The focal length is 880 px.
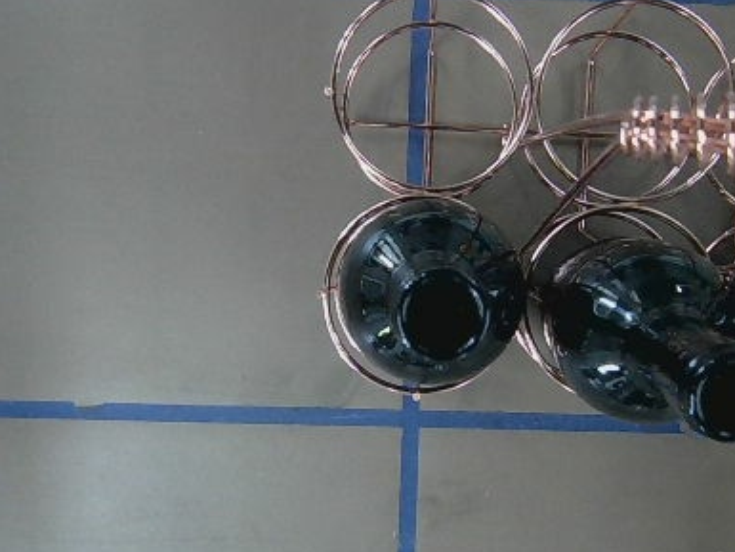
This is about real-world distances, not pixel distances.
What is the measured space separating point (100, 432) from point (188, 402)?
2.09 inches

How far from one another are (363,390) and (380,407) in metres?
0.014

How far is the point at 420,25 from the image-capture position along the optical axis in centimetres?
48.6

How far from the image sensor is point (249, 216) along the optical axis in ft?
1.635

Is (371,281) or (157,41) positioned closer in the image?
(371,281)

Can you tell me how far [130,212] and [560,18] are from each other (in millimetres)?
259

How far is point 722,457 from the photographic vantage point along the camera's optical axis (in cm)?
48.3

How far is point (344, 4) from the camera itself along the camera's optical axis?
1.616ft

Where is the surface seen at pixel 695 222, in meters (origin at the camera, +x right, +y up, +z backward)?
(0.182, 0.030, -0.479)

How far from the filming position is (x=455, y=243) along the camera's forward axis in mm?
329

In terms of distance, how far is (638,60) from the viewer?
18.91 inches

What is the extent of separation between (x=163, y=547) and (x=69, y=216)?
19.3cm

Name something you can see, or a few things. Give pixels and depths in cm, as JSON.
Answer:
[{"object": "bottle mouths", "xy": [445, 314], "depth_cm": 24.2}]

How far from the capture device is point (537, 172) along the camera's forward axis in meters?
0.477

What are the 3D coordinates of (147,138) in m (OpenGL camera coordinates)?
(-0.120, 0.075, -0.501)

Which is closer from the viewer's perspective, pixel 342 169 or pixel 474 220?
pixel 474 220

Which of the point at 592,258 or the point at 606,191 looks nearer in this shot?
the point at 592,258

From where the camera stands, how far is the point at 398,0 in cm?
49.0
